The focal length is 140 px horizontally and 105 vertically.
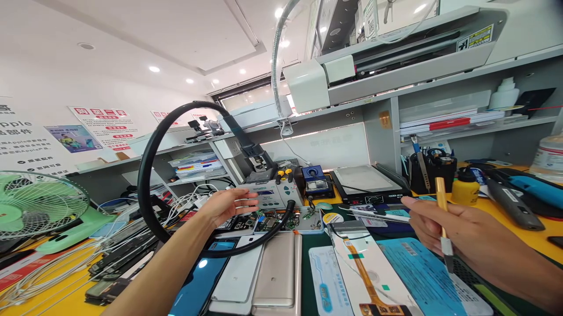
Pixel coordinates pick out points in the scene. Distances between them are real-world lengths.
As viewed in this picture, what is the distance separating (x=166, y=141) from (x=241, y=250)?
1.641ft

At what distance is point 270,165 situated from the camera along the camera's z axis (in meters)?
0.47

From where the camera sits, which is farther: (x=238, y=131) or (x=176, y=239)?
(x=238, y=131)

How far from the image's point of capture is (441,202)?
0.17 m

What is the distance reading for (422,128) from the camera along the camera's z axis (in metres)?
0.35

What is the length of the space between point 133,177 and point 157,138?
0.96m

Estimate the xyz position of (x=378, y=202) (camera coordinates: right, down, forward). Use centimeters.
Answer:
(25.3, 14.9, 35.9)

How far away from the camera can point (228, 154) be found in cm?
47.9

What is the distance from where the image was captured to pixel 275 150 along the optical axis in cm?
67.5

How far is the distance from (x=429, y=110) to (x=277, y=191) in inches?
18.51

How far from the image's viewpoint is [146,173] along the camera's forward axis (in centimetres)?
25.9

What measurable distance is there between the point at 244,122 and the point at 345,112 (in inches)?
14.50

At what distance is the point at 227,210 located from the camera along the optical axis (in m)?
0.32

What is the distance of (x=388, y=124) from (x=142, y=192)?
1.933 ft

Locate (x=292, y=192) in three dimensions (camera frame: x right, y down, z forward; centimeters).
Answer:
(3.8, 13.2, 40.4)

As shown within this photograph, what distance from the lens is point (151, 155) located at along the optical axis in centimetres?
26.5

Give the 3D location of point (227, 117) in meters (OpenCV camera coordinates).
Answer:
(-0.136, -0.141, 0.370)

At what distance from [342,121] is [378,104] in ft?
0.51

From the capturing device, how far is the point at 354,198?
1.229 feet
